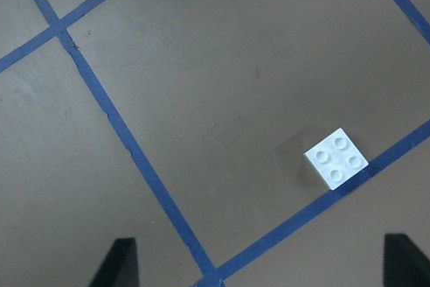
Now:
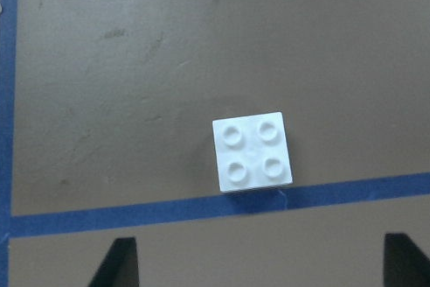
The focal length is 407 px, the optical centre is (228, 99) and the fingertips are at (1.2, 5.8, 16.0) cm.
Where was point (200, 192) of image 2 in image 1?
[316, 196]
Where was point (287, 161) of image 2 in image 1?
[360, 154]
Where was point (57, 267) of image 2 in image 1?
[260, 281]
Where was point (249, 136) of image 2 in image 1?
[331, 151]
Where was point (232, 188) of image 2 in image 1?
[337, 185]
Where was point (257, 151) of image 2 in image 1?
[340, 157]
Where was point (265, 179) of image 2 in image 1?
[353, 170]
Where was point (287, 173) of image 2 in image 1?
[363, 160]
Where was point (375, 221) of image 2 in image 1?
[423, 159]
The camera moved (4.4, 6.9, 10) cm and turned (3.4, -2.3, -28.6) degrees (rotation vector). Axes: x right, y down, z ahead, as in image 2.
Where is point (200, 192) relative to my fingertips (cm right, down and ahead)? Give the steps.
Match in image 1: (316, 196)
Lens distortion: small
Corrected for the turn = (316, 196) rotated by (-3.4, 2.3, 28.6) degrees = (269, 257)
Disparity in x = 269 - 200 = 69 px
Pixels from centre = 269 - 228 = 41 px
Depth = (focal length · move right - pixels from centre · move ahead) / disparity = (407 · 4.4 - 41 · 10) / 69 = (1790.8 - 410) / 69 = 1380.8 / 69 = 20.0 cm
Right of the camera = (x - centre x) · depth / focal length = (200 - 228) · 20.0 / 407 = -1.4 cm
Down from the camera = (y - centre y) · depth / focal length = (192 - 99) · 20.0 / 407 = 4.6 cm
From the fingertips = (right, down, depth) - fingertips = (-1.4, 4.6, 20.0) - (1.2, 5.8, 16.0) = (-2.6, -1.2, 4.0) cm
Would the fingertips close on that exact spot? no
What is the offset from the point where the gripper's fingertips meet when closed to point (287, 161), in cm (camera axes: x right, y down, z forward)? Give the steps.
Match in image 1: (360, 154)
Lens distortion: small
Corrected for the turn = (360, 154) rotated by (-3.4, 2.3, 28.6) degrees = (330, 241)
Disparity in y = 241 - 161 = 80 px
Pixels from centre = 241 - 99 = 142 px
Depth = (focal length · move down - pixels from centre · move ahead) / disparity = (407 · 6.9 - 142 · 10) / 80 = (2808.3 - 1420) / 80 = 1388.3 / 80 = 17.4 cm
Right of the camera = (x - centre x) · depth / focal length = (287 - 228) · 17.4 / 407 = 2.5 cm
Down from the camera = (y - centre y) · depth / focal length = (161 - 99) · 17.4 / 407 = 2.7 cm
From the fingertips = (right, down, depth) - fingertips = (2.5, 2.7, 17.4) - (1.2, 5.8, 16.0) = (1.3, -3.1, 1.4) cm
Would the fingertips close on that exact spot? no
